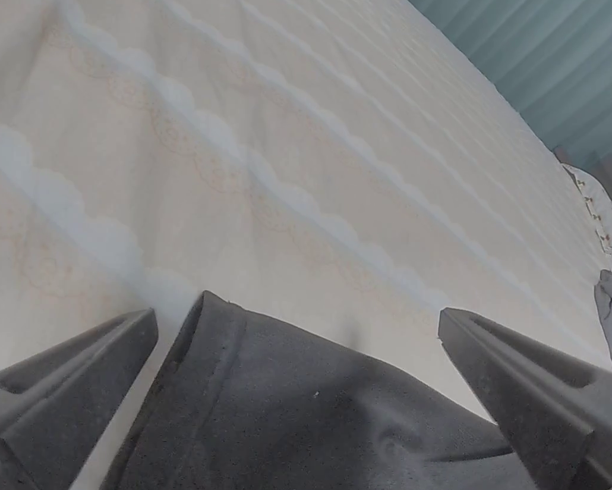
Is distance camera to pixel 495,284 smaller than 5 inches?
no

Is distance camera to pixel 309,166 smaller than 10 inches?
yes

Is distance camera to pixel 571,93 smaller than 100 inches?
yes

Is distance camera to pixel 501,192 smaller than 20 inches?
yes

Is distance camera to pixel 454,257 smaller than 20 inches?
yes

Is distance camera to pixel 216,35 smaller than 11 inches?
yes

